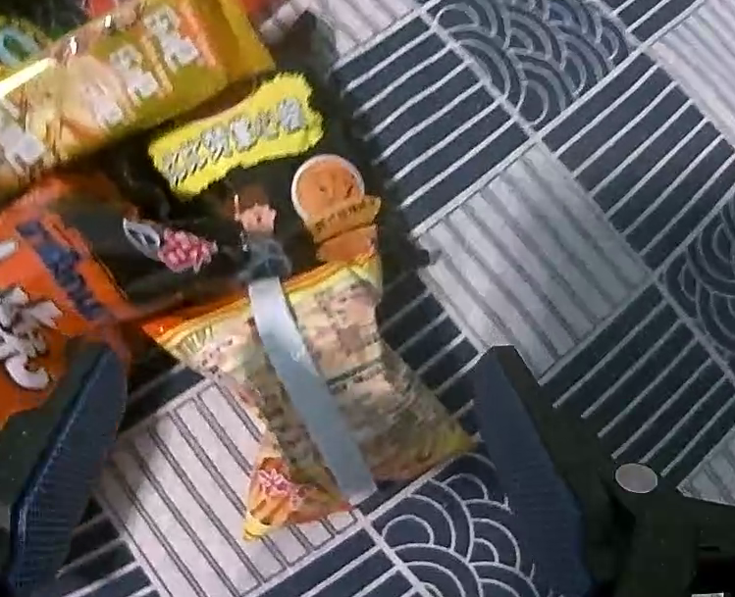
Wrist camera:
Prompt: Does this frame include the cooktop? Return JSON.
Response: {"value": false}

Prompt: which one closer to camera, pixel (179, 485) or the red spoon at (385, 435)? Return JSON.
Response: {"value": null}

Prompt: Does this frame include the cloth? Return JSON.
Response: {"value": true}

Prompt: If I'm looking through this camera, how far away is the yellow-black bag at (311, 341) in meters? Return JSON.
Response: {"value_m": 0.167}

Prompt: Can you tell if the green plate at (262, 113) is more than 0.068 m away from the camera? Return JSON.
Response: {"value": null}

